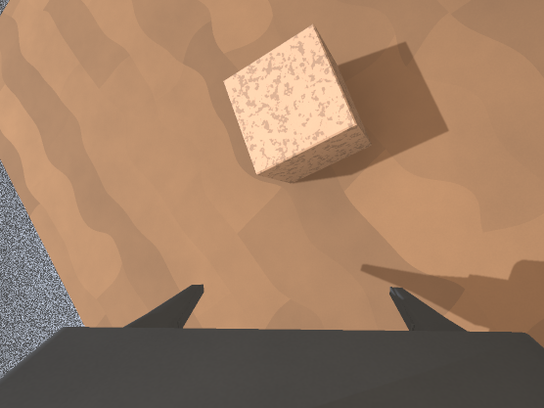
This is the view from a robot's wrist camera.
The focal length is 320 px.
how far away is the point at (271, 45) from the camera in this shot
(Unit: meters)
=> 0.233 m
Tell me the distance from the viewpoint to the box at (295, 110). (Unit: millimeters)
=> 167 mm
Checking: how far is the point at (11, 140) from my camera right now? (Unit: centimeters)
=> 36.8 cm
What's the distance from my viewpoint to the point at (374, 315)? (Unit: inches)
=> 7.6 in
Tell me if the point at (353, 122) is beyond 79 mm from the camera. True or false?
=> true
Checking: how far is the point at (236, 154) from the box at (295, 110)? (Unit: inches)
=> 3.4 in
